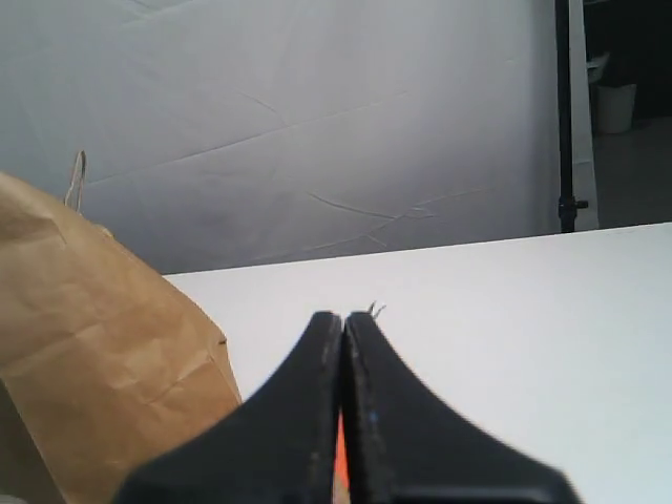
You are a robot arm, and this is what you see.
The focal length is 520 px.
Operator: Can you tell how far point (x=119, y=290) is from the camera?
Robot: 411 mm
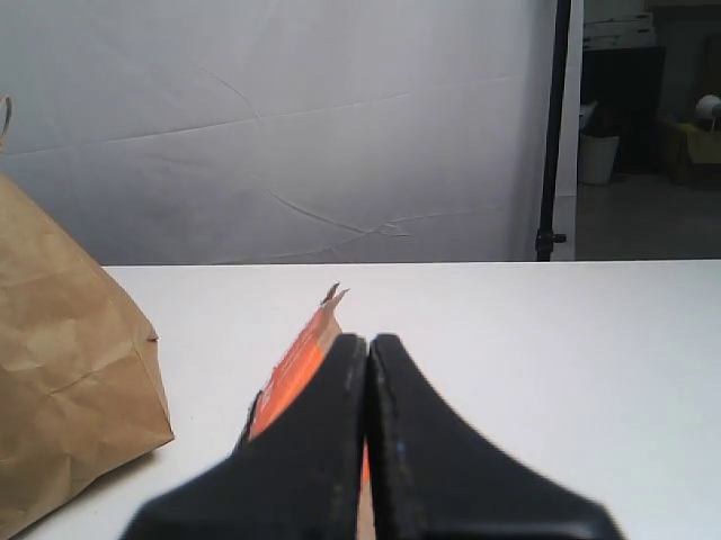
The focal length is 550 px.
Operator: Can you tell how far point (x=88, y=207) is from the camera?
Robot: 1023 mm
